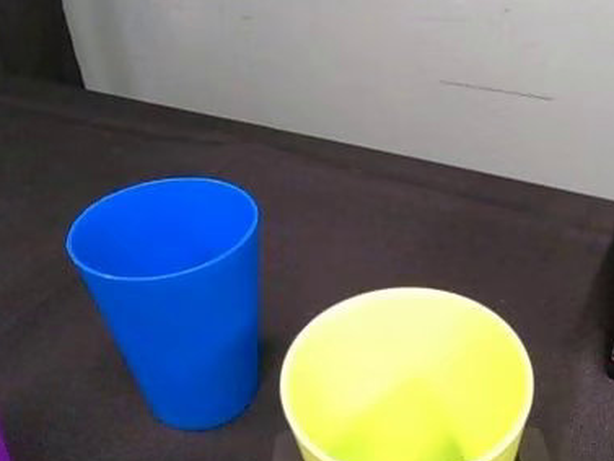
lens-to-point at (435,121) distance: 0.703 m.
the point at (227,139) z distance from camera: 0.469 m.
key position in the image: Key not visible.
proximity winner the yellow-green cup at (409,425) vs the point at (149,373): The yellow-green cup at (409,425).
